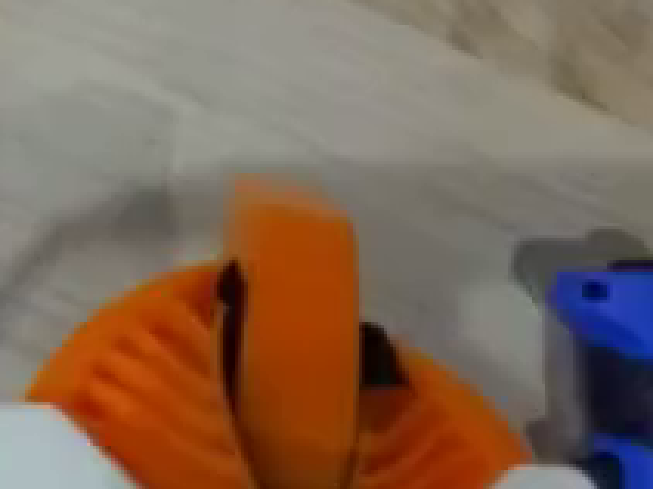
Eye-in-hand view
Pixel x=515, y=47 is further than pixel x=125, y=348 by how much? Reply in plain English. In this image, pixel x=515, y=47 is behind pixel x=125, y=348 by roughly 17.5 cm.
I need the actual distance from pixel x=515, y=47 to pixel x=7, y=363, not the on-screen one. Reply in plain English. distance from pixel x=515, y=47 to pixel x=7, y=363 is roughly 17.9 cm
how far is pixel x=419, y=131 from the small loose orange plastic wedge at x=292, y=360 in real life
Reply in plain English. A straight line from the small loose orange plastic wedge at x=292, y=360 to pixel x=419, y=131 would be 17.8 cm long.
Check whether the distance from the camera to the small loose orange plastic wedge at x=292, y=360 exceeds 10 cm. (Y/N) Y
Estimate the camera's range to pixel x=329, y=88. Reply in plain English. The image puts pixel x=329, y=88 at a depth of 34.1 cm.
